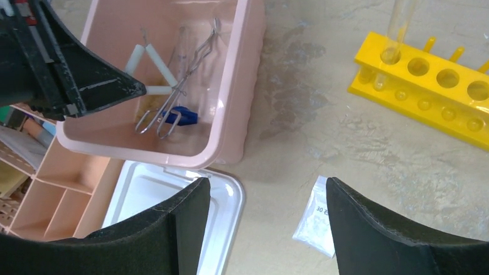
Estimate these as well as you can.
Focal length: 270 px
Input: Suppose a robot must pull the pink tub located at (100,134), not push it, so it lines up with the image centre. Which side of the pink tub located at (100,134) should the gripper hold, right or left?
Output: Right
Input: Want the pink tub located at (100,134) closer to the image centre? Push it from which side, left or right?
Output: Left
